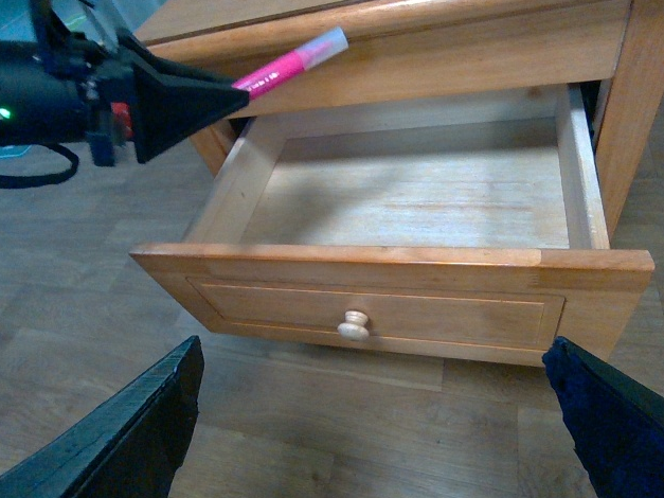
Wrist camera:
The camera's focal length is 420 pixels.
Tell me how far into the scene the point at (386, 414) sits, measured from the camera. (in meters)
~0.611 m
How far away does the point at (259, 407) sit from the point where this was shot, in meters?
~0.675 m
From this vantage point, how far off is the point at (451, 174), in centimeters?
~45.3 cm
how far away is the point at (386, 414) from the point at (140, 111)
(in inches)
~20.7 in
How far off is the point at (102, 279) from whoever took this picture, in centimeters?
~99.3 cm
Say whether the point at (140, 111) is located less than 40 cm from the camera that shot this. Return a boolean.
true
